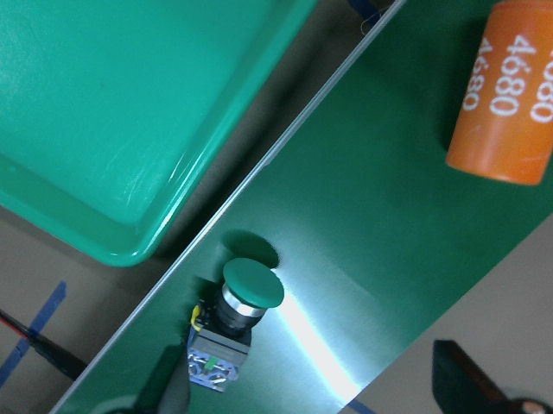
if the hand moves 6.5 cm straight ahead, does it still fall short of the orange cylinder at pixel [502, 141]
Reply YES or NO.
Answer: NO
What move in the plane perpendicular to the gripper's axis makes the tool tip face the orange cylinder head-on (cm)? Number only. Positive means right and up.
Answer: +9.5, +8.7
